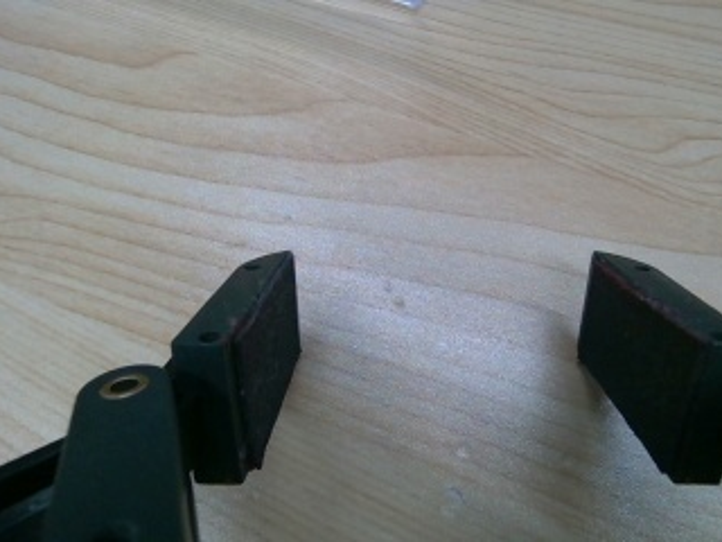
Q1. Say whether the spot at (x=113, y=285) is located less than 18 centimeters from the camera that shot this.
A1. yes

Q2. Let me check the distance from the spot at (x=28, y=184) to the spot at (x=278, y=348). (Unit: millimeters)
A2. 101 millimeters

